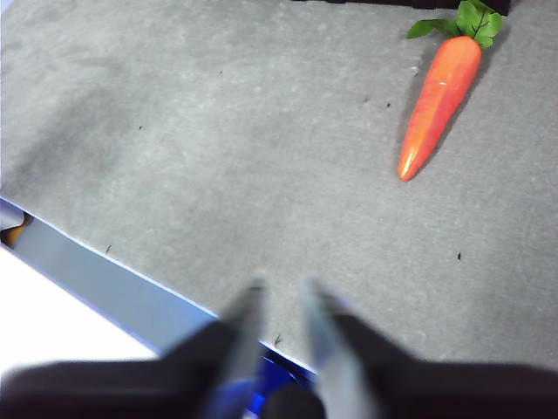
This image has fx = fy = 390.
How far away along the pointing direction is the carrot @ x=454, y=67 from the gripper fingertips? 25.3 cm
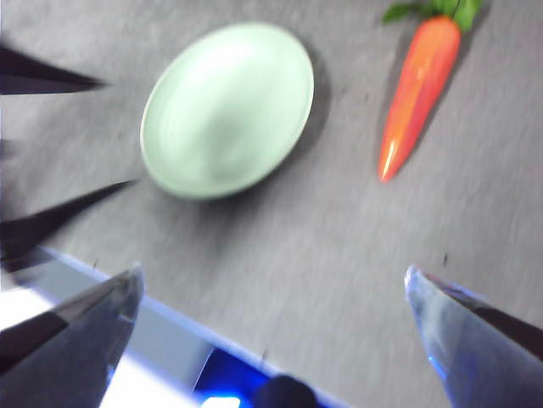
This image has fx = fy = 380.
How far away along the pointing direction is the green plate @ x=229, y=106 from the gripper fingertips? 32.2 cm
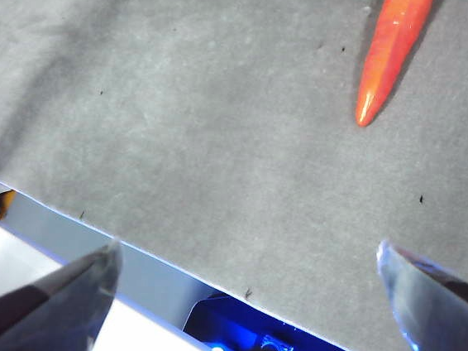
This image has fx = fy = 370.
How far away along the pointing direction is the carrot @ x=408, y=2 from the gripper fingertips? 23.4 cm
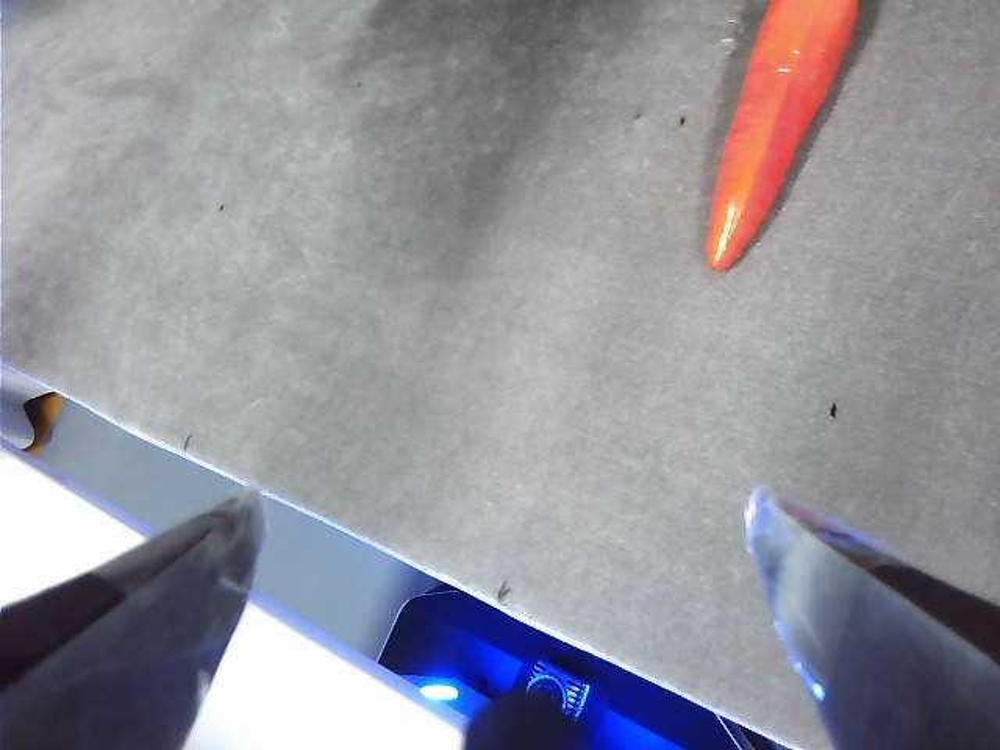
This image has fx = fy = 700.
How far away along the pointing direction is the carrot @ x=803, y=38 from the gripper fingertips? 22.7 cm
